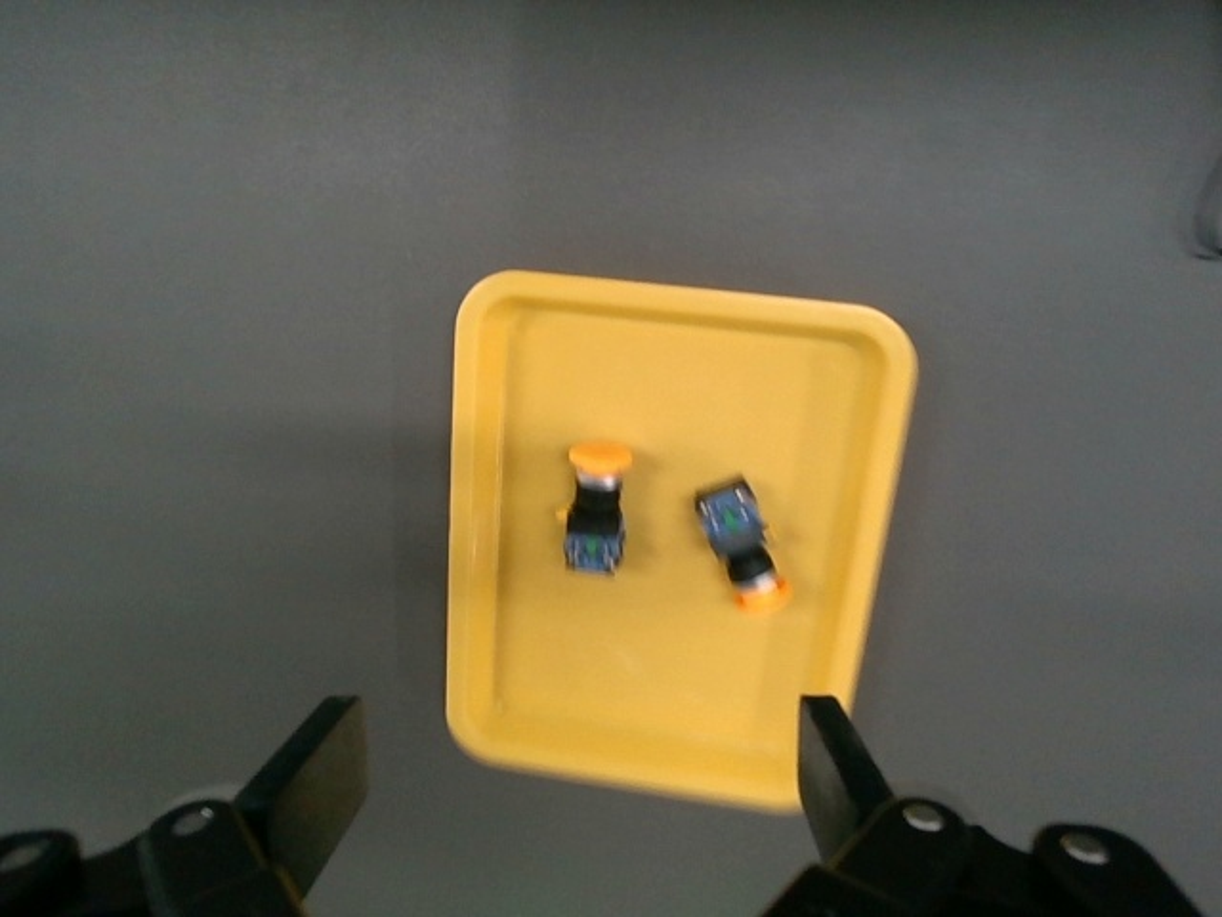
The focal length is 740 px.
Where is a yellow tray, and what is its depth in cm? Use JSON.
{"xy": [631, 679], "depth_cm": 51.6}
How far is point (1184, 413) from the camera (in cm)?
42.5
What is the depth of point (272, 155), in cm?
45.9
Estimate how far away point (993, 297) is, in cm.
42.3
